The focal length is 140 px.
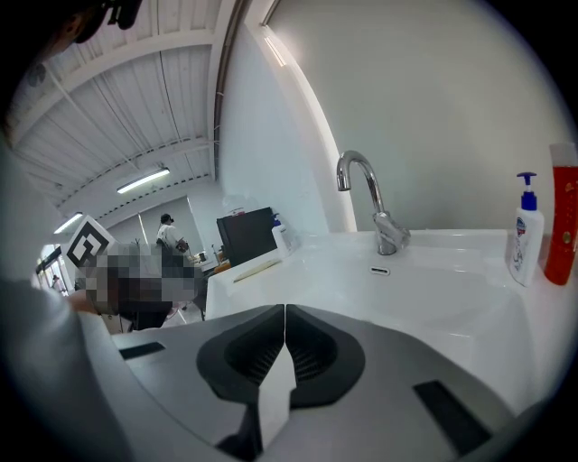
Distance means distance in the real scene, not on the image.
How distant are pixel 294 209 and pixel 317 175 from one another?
243 mm

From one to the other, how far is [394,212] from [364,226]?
0.155 m

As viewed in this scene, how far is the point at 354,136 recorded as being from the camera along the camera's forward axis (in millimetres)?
466

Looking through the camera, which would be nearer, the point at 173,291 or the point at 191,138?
the point at 173,291

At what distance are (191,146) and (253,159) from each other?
206.2 cm

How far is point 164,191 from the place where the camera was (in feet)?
9.485

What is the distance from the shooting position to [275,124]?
615mm

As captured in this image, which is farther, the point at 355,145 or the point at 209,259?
the point at 209,259

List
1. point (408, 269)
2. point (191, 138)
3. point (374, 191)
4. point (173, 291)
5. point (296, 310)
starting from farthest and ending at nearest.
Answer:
point (191, 138)
point (374, 191)
point (408, 269)
point (173, 291)
point (296, 310)

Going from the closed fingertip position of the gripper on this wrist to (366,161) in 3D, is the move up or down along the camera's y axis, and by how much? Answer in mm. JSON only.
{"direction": "up", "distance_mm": 216}

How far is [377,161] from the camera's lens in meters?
0.430

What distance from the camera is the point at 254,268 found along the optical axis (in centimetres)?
56.1

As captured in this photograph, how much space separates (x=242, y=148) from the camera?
1140 millimetres

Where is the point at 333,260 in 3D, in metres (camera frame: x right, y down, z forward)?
(0.149, 0.084, 0.427)

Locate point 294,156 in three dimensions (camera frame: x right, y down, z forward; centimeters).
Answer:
(3.3, -36.7, 58.7)

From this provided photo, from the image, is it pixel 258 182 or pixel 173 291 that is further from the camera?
pixel 258 182

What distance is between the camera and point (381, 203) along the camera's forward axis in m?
0.292

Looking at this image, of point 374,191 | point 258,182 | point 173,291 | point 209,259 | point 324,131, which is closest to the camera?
point 173,291

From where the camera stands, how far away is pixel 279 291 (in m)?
0.430

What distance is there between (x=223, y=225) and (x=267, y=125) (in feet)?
2.236

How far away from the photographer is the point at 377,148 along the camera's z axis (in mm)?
408

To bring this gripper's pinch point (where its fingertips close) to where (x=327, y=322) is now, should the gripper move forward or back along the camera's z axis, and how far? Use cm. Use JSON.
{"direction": "back", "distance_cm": 3.2}

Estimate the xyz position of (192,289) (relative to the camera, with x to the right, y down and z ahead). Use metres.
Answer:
(-0.131, 0.076, 0.159)

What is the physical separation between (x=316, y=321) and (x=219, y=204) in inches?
153.52

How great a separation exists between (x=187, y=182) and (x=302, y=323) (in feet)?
14.267

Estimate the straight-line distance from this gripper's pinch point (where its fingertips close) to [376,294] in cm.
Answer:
32.2

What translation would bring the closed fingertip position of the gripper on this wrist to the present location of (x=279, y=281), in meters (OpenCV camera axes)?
(-0.022, 0.112, 0.353)
